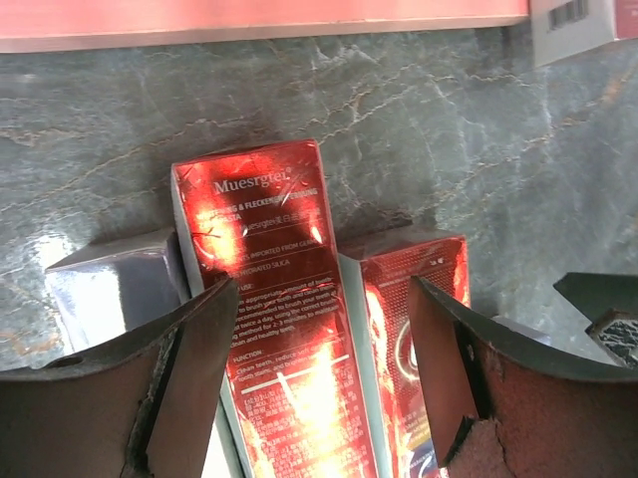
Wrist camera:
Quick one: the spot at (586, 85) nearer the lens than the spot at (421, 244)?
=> no
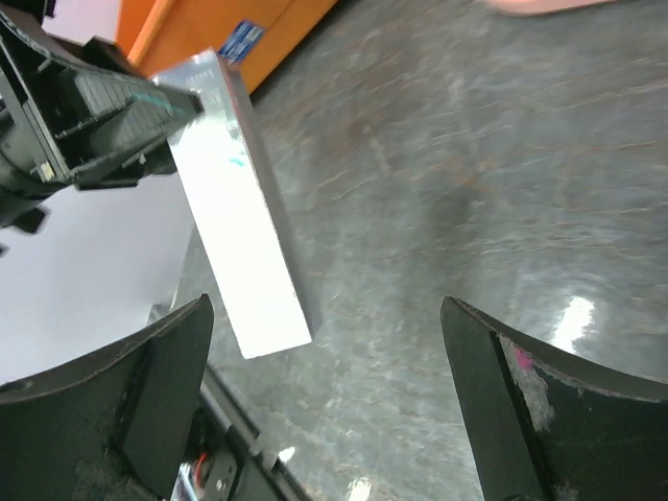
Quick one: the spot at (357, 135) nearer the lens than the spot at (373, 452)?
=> no
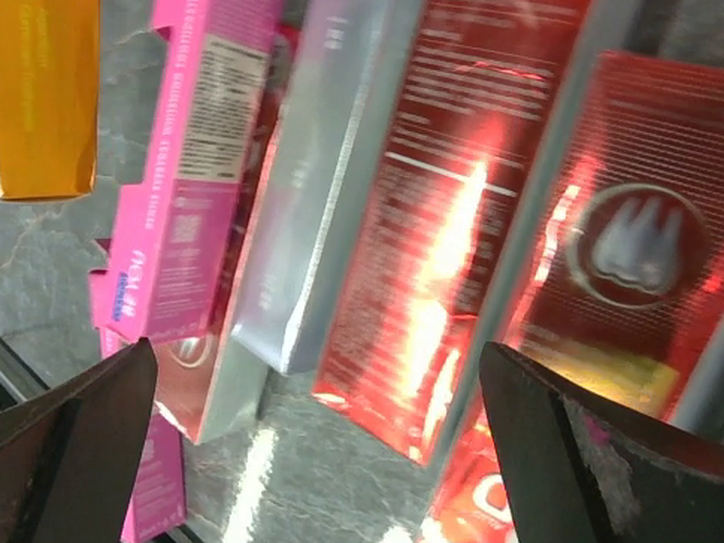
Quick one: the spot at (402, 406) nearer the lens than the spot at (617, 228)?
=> no
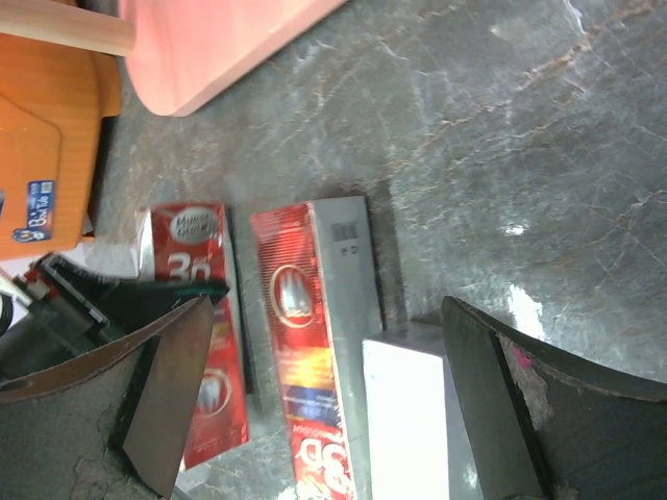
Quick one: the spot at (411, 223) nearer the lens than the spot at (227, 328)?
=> yes
